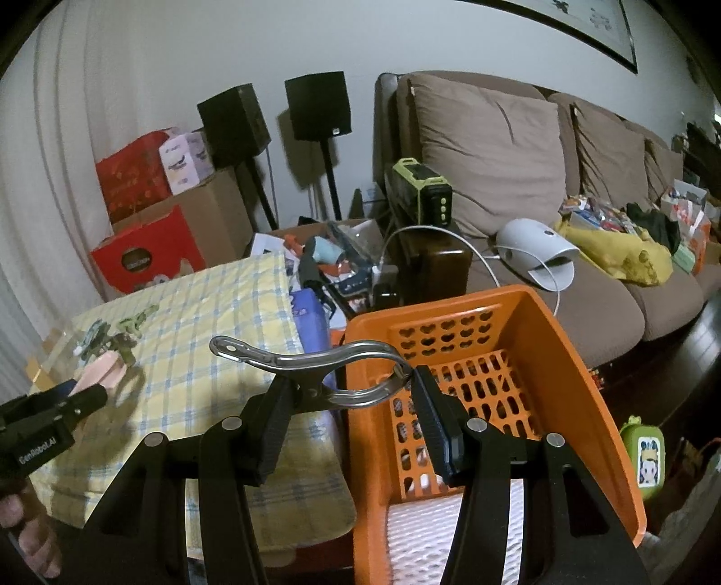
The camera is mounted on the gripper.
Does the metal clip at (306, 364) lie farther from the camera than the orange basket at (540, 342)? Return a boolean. false
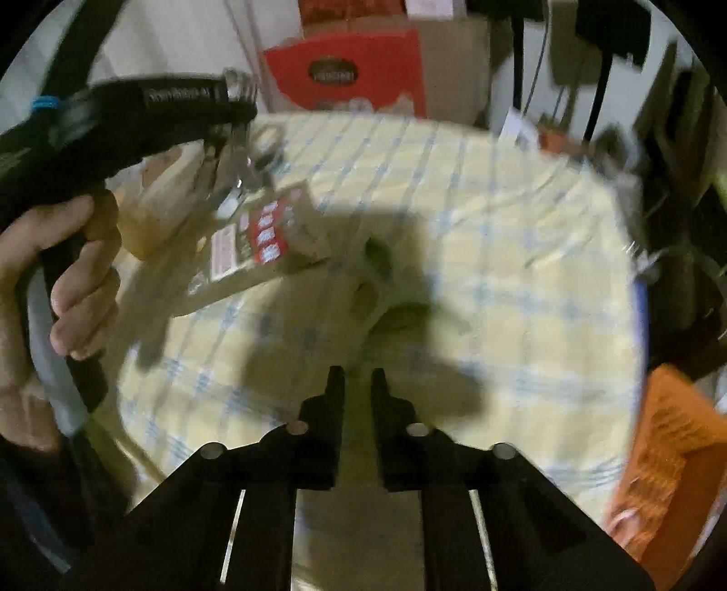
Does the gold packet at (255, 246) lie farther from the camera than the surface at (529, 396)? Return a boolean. true
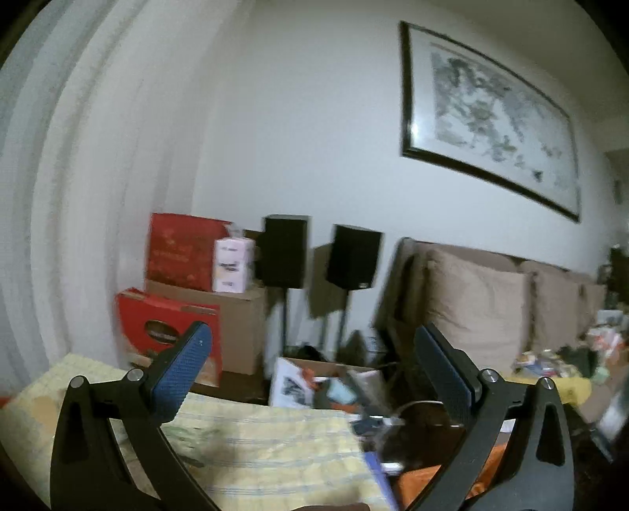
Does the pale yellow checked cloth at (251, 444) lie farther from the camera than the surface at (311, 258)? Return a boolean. false
